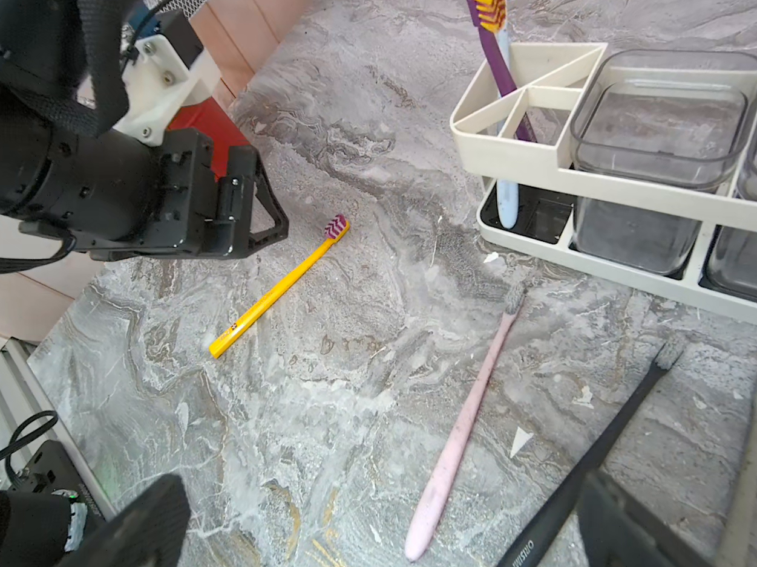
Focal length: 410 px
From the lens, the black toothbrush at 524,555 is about 9.1 in away.
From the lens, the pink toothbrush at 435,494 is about 10.4 in away.
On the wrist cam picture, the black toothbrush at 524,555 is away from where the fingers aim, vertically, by 6.0 in down.
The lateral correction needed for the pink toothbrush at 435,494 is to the right.
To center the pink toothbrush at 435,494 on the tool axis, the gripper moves 1.2 in right and 6.1 in down.
